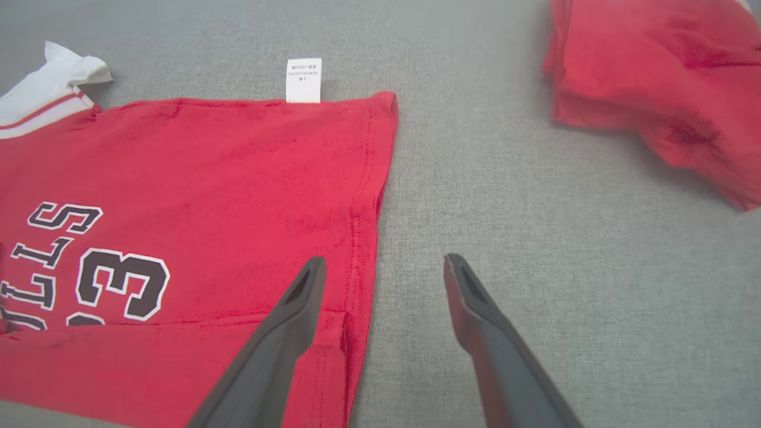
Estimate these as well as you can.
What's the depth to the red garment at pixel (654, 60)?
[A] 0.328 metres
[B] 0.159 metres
[B] 0.159 metres

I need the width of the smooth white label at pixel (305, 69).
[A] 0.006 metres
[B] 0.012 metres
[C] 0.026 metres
[C] 0.026 metres

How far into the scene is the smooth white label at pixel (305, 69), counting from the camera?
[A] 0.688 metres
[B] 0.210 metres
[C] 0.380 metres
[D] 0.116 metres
[B] 0.210 metres

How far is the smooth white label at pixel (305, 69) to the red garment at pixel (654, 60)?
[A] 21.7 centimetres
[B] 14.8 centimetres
[A] 21.7 centimetres

